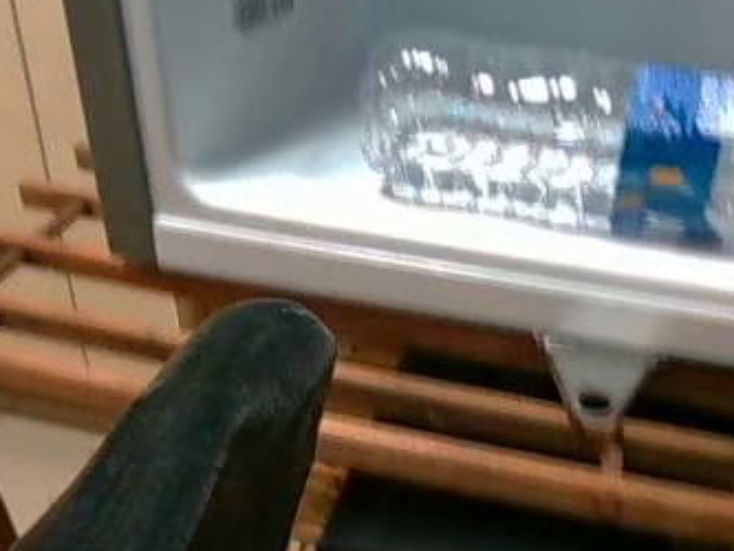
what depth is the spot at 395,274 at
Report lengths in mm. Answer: 337
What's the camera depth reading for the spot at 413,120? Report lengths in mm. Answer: 379
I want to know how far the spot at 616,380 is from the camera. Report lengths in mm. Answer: 314
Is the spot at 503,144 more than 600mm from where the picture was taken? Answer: no
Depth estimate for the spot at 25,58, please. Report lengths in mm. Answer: 922
